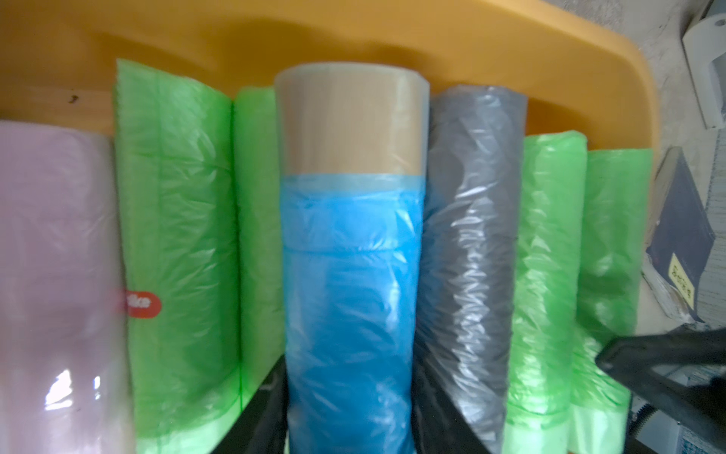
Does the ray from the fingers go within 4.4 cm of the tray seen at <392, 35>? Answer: No.
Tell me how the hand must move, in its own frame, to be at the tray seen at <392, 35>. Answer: Right 1.6 cm, then up 10.3 cm, then forward 5.4 cm.
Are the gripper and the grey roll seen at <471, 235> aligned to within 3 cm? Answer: No.
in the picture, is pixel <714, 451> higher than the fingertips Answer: No.
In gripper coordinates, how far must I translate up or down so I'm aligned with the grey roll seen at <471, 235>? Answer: Up 4.5 cm.
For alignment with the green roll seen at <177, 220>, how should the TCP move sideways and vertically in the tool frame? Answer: Left 6.0 cm, then up 4.8 cm.
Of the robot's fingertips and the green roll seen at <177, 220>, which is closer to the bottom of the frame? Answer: The robot's fingertips.
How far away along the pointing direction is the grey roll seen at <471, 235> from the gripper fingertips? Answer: 1.1 cm.
